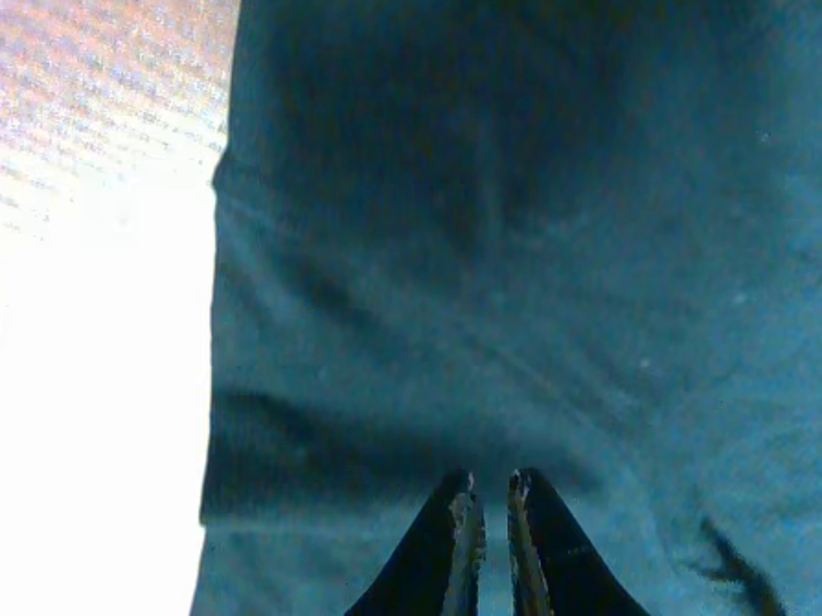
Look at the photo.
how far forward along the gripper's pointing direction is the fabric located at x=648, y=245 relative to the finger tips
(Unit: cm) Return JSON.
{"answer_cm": 6.2}

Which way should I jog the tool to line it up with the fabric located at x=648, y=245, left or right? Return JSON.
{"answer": "right"}

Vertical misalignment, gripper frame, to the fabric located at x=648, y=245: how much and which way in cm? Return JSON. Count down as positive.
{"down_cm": -1.8}

